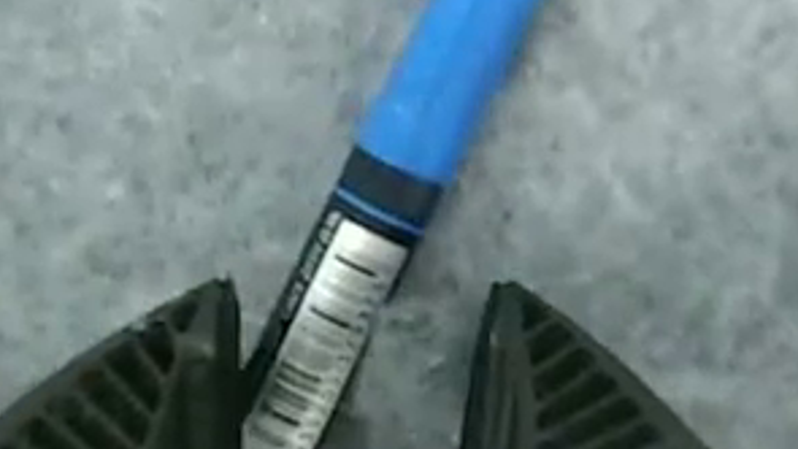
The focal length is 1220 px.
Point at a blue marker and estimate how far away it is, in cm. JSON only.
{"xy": [450, 55], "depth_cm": 11.4}
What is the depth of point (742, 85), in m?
0.117
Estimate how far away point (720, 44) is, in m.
0.117
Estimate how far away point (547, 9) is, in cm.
12.0
